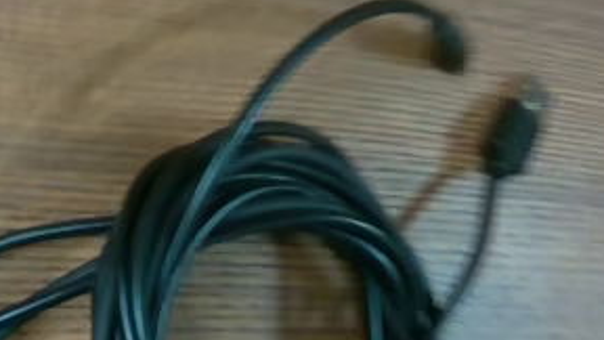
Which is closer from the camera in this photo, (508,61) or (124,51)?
(124,51)

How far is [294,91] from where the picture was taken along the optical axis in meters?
0.177

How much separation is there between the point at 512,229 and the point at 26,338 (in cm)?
13.7

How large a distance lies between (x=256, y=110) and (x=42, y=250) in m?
0.057

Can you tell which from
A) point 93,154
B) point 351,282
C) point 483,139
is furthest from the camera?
point 483,139

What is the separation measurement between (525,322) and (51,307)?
0.134 metres

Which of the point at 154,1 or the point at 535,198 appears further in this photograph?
the point at 535,198

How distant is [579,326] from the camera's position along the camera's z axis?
214mm

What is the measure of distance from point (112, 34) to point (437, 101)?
9.1 centimetres

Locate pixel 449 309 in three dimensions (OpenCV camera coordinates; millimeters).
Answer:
(40, 39, 193)

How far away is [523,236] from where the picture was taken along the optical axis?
0.677 ft

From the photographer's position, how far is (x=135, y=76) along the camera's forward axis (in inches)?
6.23

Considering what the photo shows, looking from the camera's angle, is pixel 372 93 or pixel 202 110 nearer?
pixel 202 110

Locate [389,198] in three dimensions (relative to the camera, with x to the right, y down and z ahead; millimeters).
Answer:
(22, 8, 187)

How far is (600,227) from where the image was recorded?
0.220 metres

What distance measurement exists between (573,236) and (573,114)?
0.119ft

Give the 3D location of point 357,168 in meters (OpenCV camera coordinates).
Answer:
(0.014, 0.000, 0.183)

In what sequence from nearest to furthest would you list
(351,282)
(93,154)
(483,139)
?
(93,154) → (351,282) → (483,139)

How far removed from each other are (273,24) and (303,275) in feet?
0.210

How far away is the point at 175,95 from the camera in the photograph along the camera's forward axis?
0.532 ft

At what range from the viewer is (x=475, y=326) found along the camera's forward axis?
0.196 metres

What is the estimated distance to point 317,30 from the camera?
17.9 centimetres

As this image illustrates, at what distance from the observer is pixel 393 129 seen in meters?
0.189
